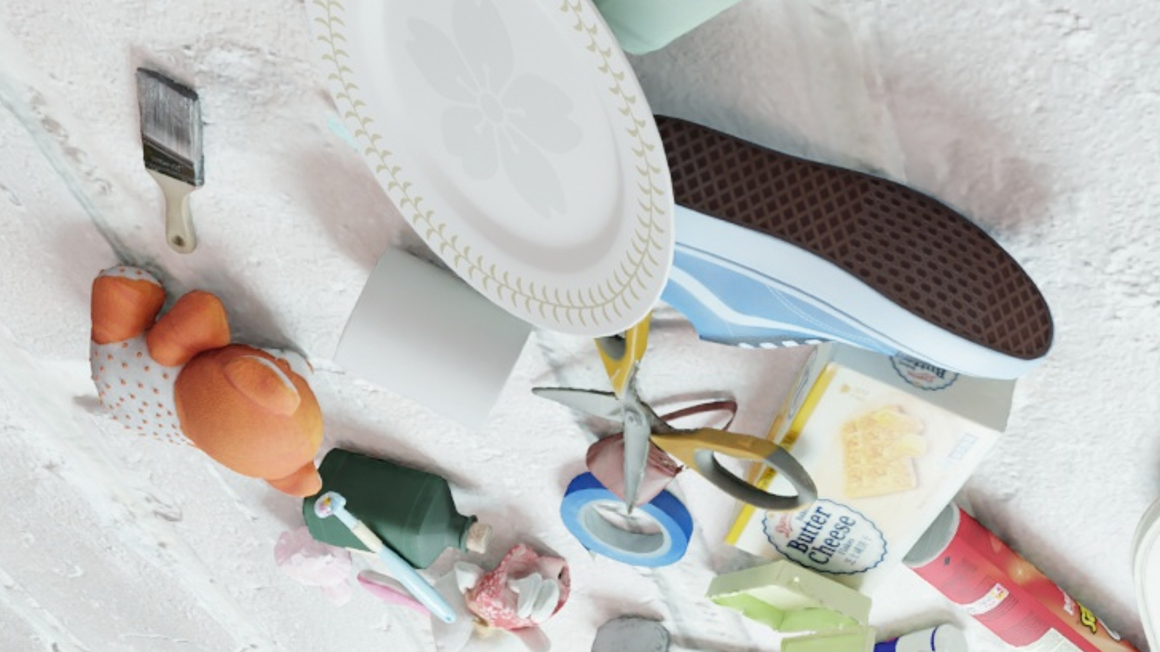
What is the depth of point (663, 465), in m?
0.925
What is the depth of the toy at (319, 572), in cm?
118.9
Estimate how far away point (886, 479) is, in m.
0.836
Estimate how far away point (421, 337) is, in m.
0.852
